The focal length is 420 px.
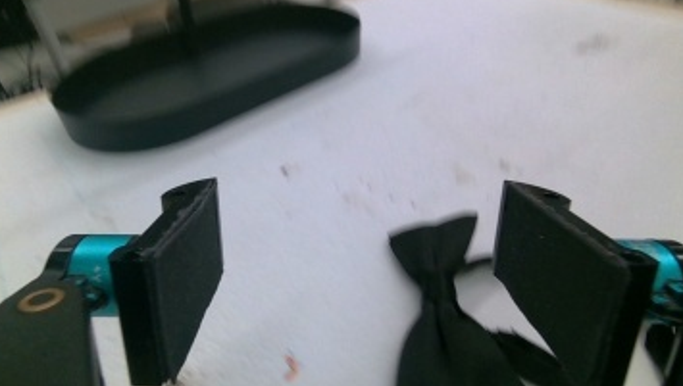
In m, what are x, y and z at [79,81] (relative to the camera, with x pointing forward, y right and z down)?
(0.352, -0.231, -0.099)

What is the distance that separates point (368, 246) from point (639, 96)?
0.883 ft

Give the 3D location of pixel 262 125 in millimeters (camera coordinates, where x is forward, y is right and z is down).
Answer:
(325, -62, -53)

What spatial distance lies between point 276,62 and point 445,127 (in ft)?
0.621

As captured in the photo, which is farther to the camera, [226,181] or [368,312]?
[226,181]

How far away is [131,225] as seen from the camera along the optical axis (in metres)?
0.246

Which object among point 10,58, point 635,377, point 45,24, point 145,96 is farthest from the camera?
point 10,58

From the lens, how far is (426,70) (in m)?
0.387

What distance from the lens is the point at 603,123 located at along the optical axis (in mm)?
315

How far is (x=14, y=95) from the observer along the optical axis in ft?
5.318

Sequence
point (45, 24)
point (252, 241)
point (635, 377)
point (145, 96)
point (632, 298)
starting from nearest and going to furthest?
point (632, 298)
point (635, 377)
point (252, 241)
point (145, 96)
point (45, 24)

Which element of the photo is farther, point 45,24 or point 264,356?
point 45,24

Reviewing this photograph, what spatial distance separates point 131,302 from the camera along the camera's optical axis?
6.7cm

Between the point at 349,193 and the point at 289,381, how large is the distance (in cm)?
12.1

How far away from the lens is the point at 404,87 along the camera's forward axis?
0.364 meters

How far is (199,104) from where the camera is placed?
301 mm

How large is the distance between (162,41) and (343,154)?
0.250 meters

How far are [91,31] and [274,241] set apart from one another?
2334 millimetres

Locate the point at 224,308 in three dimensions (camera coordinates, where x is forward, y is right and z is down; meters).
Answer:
(0.202, -0.058, 0.056)

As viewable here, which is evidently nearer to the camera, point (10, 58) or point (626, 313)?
point (626, 313)

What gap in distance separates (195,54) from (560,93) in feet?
1.144

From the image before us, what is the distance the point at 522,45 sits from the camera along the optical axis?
42.4 cm

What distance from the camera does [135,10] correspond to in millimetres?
1725
